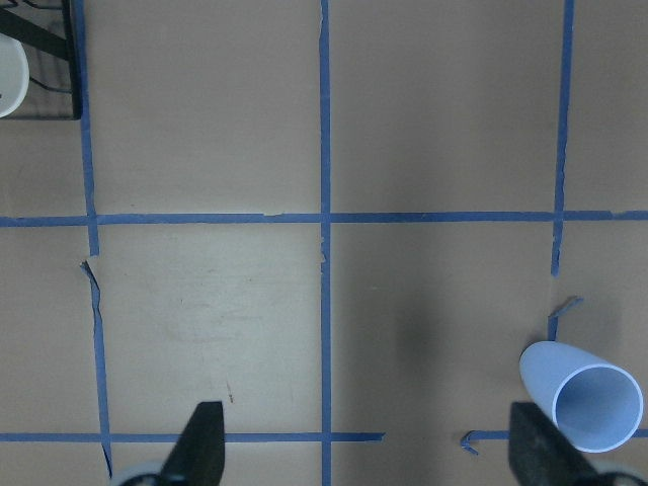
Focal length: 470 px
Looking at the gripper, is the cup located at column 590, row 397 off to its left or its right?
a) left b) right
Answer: b)
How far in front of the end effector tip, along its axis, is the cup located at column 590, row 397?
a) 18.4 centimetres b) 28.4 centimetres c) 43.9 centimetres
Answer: b)
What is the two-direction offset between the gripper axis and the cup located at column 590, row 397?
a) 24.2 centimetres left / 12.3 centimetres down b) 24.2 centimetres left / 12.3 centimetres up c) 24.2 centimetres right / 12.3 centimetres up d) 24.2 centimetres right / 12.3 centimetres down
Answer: d)
